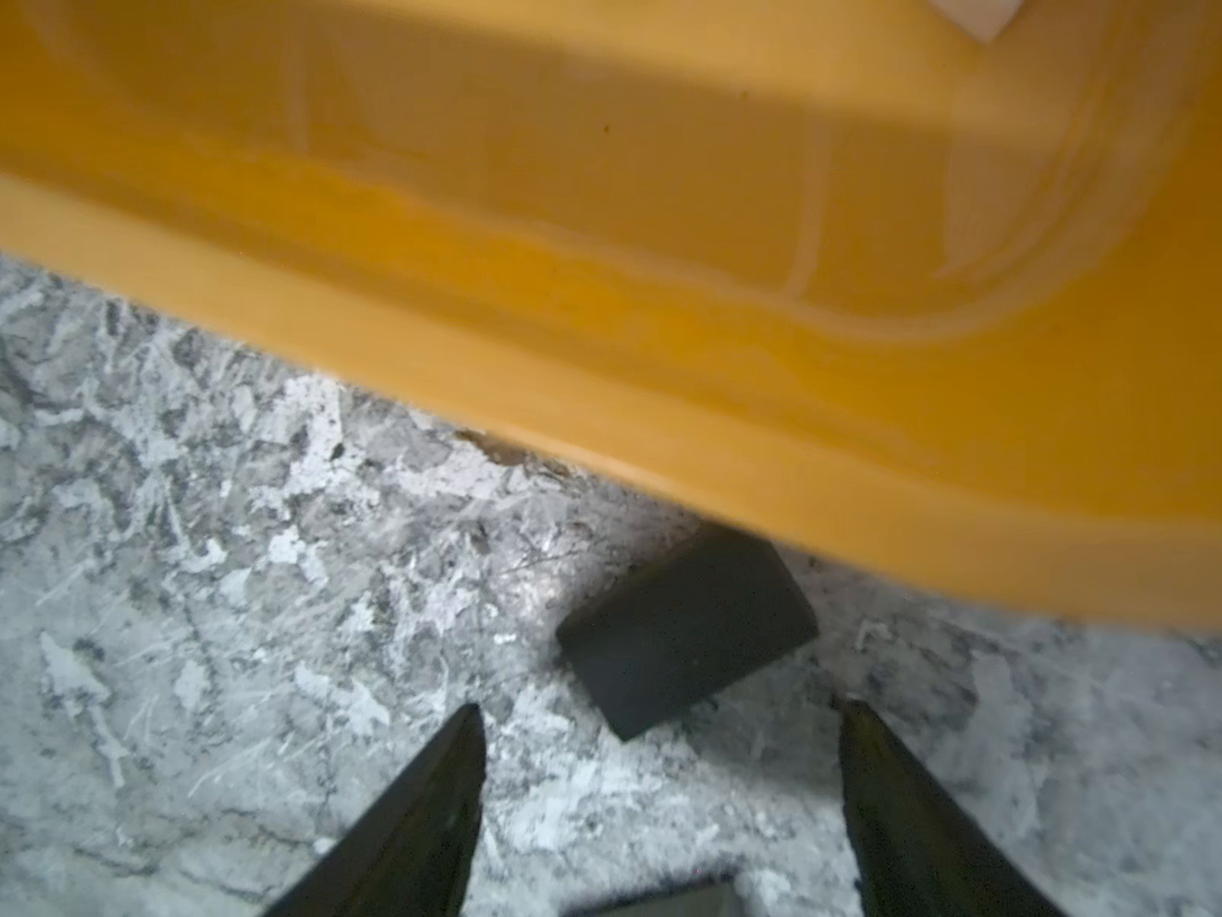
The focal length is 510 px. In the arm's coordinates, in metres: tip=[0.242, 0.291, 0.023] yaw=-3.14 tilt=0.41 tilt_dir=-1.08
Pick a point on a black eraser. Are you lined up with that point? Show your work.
Black eraser: at (684, 626)
Spot straight below the gripper: (671, 727)
Gap right in the image ≈ 0.002 m
Gap up in the image ≈ 0.020 m
Image right, in the arm's axes = (cos(yaw), sin(yaw)) = (cos(-3.14), sin(-3.14)) = (-1.000, -0.002)
Image up, in the arm's axes = (-sin(yaw), cos(yaw)) = (0.002, -1.000)
Move = gap right · image right + gap up · image up = 0.002 · (-1.000, -0.002) + 0.020 · (0.002, -1.000) = (-0.002, -0.020) m
New position = tip + move = (0.242, 0.291) + (-0.002, -0.020) = (0.240, 0.271) m
Length of the move = √((-0.002)² + (-0.020)²) = 0.02010 m
Lined up (within 0.02 m)? 0.02010 ≥ 0.02, so no
